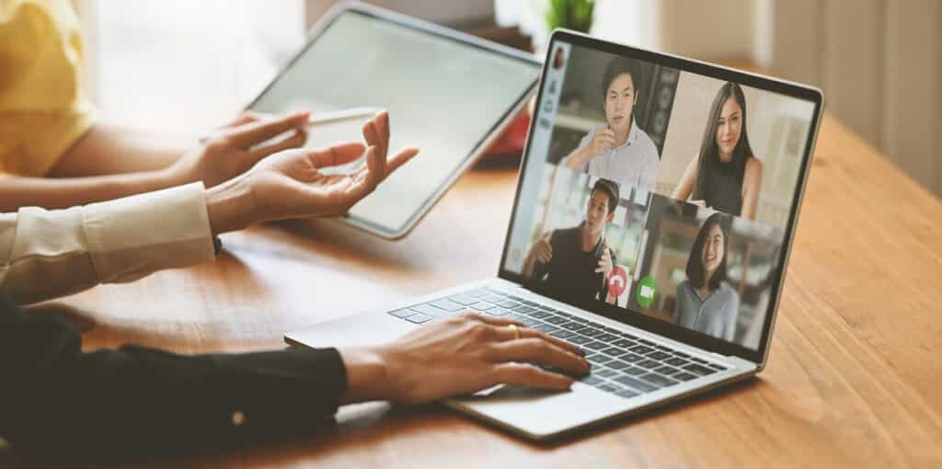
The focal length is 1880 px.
Between the shirt cuff at (148, 233) and the laptop keyboard at (595, 338), how far is it?
Answer:
roughly 1.2 feet
width check, the shirt cuff at (148, 233) vs 0.1 feet: is it wider
Answer:
yes
How wide must the gripper open to fit around the tablet screen at (414, 98)?
Answer:
roughly 0.7 feet
